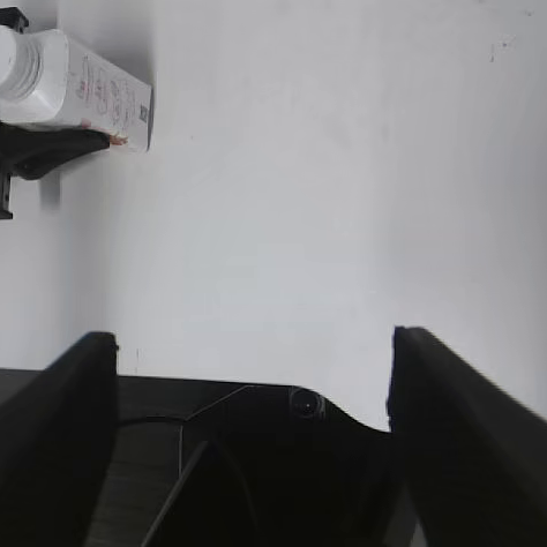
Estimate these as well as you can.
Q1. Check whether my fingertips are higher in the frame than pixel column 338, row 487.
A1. yes

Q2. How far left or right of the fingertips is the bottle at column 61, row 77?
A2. left: 10.9 centimeters

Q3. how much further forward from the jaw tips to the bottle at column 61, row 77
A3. 25.4 centimeters

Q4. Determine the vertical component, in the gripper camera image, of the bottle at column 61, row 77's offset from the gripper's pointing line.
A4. up: 2.8 centimeters

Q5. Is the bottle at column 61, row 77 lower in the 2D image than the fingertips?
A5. no

